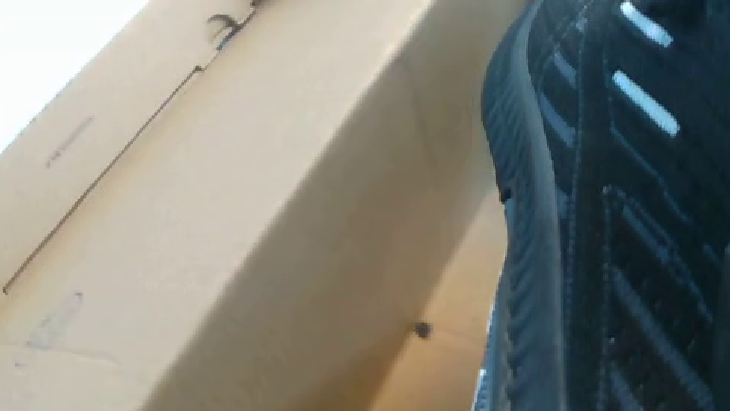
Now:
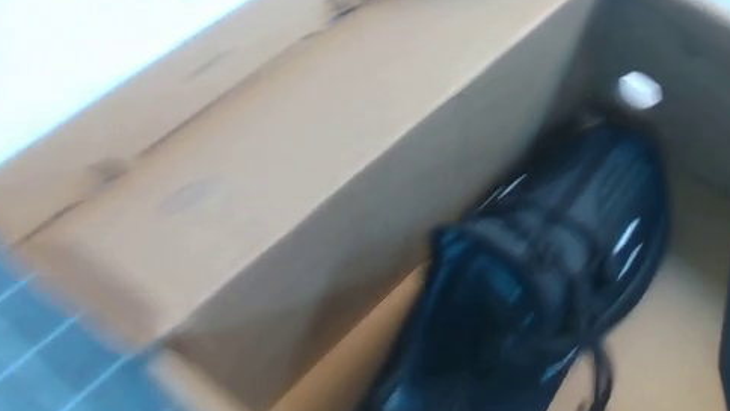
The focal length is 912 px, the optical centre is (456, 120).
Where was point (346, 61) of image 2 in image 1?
[246, 76]
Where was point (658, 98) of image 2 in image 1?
hidden
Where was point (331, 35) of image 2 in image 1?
[223, 58]
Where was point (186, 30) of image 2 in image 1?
[31, 103]
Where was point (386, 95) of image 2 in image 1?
[305, 92]
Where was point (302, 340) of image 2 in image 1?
out of view
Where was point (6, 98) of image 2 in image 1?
out of view
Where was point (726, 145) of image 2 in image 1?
out of view
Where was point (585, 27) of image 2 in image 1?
out of view
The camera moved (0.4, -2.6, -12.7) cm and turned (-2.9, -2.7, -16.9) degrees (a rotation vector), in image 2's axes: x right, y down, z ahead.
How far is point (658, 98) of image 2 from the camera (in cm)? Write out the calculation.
Same point in image 1: hidden, so can't triangulate
Estimated depth ≈ 53.0 cm
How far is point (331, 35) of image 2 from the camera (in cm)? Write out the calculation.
Same point in image 1: (223, 58)
Lens distortion: small
Corrected for the turn = (223, 58) rotated by (2.9, 2.7, 16.9) degrees = (301, -46)
Disparity in y = -46 - 35 = -81 px
Pixels from centre = -46 - 120 = -166 px
Depth = (focal length · move down - pixels from centre · move ahead) / disparity = (912 · (-2.6) - (-166) · (-12.7)) / (-81) = (-2371.2 - 2108.2) / (-81) = -4479.4 / (-81) = 55.3 cm
